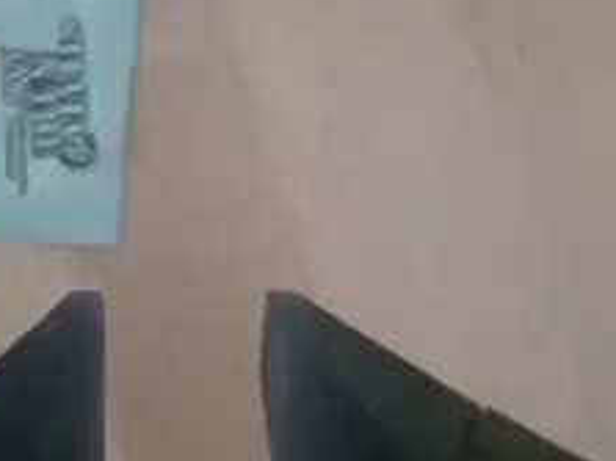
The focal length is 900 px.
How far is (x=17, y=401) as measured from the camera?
0.08m

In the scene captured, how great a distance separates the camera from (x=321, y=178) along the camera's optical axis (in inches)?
7.70

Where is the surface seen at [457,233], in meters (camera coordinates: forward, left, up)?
(0.198, -0.029, 0.000)

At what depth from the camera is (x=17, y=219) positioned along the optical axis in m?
0.19

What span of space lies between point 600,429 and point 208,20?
0.12 meters

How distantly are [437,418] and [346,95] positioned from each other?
12.4 cm

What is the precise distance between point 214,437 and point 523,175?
0.08 m

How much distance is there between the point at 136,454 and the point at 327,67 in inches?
3.60

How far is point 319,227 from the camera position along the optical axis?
19.5cm

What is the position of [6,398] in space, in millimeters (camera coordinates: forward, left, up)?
(76, 26, -15)

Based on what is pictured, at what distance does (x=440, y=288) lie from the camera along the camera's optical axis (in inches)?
7.74

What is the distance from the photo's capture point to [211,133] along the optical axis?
19.4 cm

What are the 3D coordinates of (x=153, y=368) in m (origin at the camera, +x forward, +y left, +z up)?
(0.187, 0.033, -0.029)

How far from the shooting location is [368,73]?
0.653ft

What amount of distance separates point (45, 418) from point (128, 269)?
116 mm

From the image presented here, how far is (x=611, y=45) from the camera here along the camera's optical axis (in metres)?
0.21

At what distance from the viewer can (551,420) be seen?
0.645 ft
